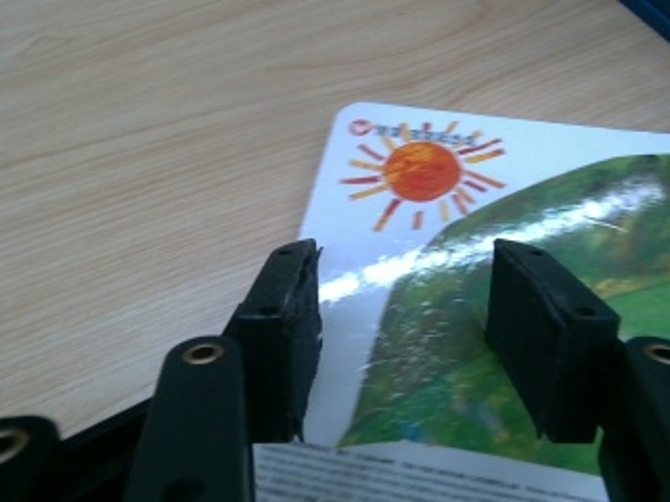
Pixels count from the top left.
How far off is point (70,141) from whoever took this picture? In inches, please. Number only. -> 6.6
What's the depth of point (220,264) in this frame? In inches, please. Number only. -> 5.4
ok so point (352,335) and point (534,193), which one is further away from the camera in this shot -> point (534,193)
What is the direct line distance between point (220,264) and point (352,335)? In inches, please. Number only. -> 2.0
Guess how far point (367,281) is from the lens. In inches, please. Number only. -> 5.1
